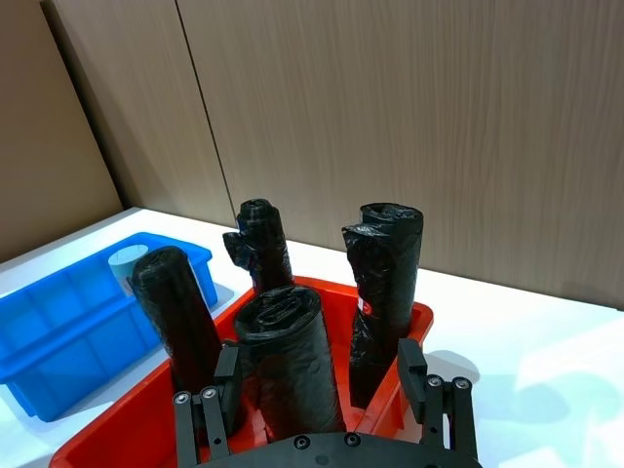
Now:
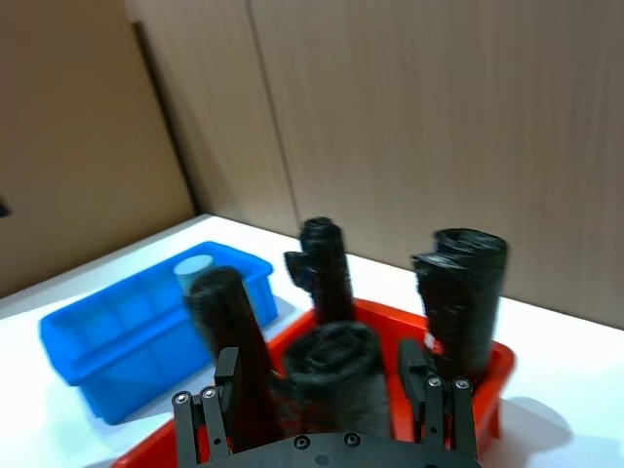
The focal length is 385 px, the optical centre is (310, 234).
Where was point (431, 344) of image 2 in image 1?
[362, 306]
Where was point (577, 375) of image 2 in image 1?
[483, 328]
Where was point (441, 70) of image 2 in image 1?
[363, 63]
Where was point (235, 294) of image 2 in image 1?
[179, 271]
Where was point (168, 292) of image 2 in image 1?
[100, 285]
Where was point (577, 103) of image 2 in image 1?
[476, 95]
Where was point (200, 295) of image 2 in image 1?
[144, 273]
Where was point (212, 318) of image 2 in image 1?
[157, 294]
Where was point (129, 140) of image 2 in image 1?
[44, 129]
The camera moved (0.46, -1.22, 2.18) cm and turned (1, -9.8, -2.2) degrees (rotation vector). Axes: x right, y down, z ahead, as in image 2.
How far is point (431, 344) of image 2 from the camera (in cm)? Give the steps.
Match in image 1: (362, 306)
Lens distortion: small
Corrected for the turn = (362, 306) rotated by (-1, 9.8, 2.2) degrees = (429, 319)
Parallax in y = 319 − 344 = -25 px
Pixels from centre = 319 − 234 = 85 px
Depth = (focal length × move down − pixels from centre × move ahead) / parallax = (385 × (-1.22) − 85 × 2.18) / (-25) = (-469.7 − 185.3) / (-25) = -655 / (-25) = 26.2 cm
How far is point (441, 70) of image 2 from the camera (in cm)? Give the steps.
Match in image 1: (363, 63)
Lens distortion: small
Corrected for the turn = (363, 63) rotated by (-1, 9.8, 2.2) degrees = (438, 68)
Parallax in x = 438 − 441 = -3 px, too small to triangulate
Depth by eye ≈ 38.8 cm
